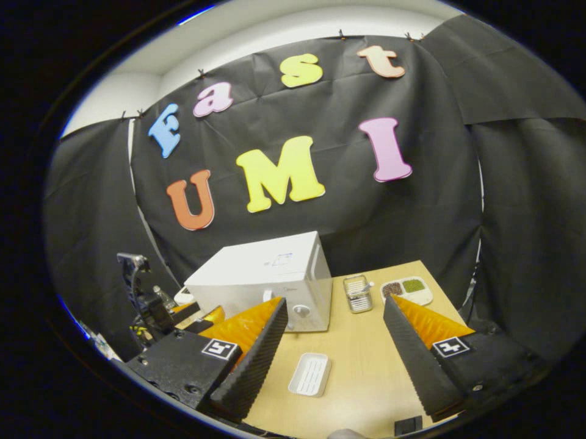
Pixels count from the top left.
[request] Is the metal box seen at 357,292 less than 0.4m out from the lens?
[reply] no
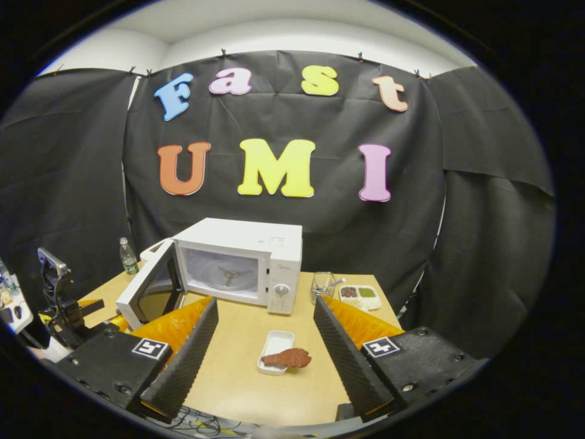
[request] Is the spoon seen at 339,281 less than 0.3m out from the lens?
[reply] no
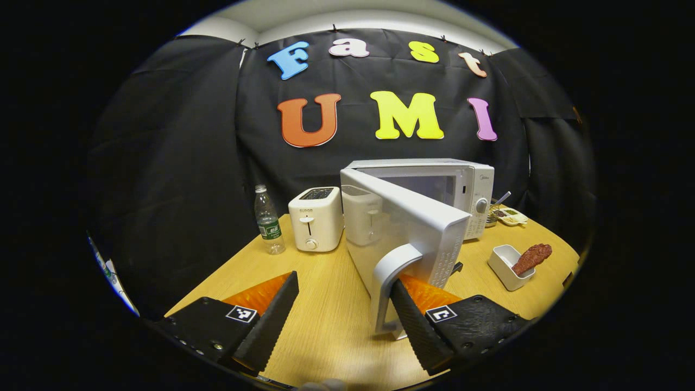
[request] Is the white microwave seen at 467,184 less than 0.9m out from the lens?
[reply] yes
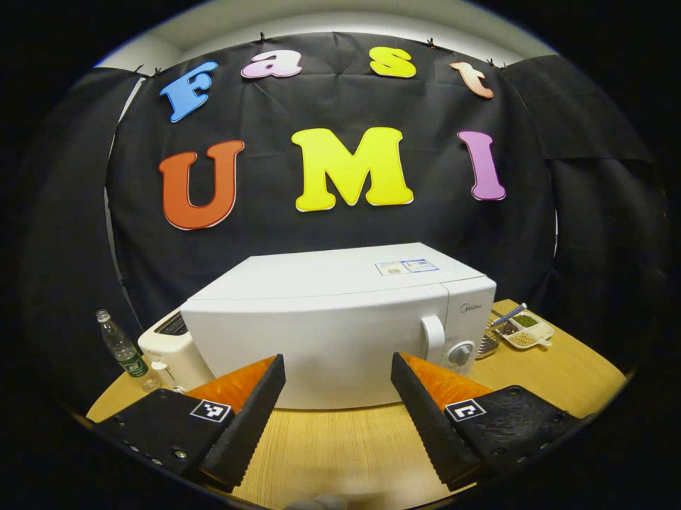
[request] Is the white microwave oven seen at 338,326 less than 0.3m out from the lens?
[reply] yes
